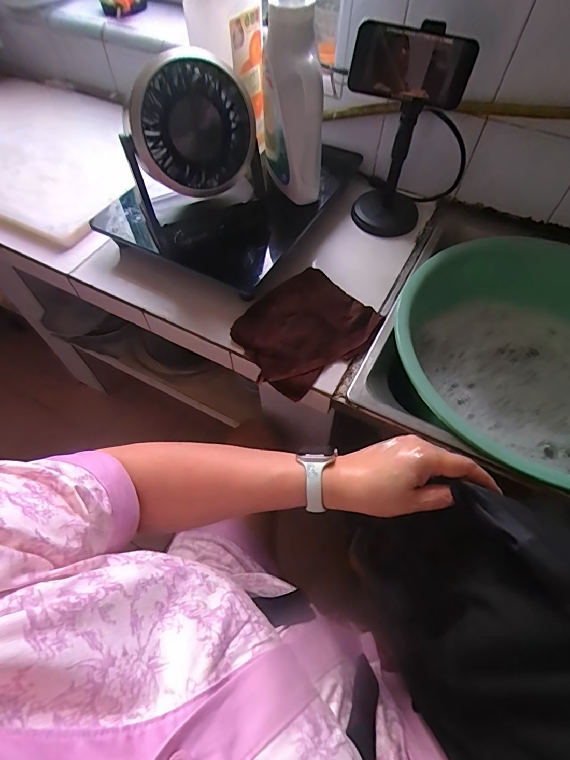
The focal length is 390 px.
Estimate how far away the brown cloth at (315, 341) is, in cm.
52.8
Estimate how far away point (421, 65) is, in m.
0.47
